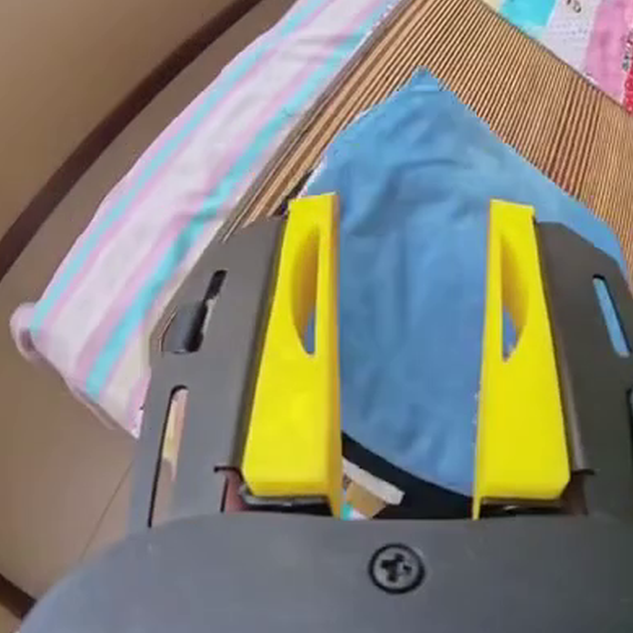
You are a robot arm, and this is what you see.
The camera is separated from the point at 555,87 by 0.726 meters.
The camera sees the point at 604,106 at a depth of 0.749 meters.
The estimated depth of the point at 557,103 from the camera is 0.719 meters.
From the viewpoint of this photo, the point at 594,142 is 0.727 meters away.
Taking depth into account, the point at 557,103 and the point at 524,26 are 0.195 meters apart.
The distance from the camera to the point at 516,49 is 0.717 meters.
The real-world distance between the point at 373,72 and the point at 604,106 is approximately 0.533 meters.
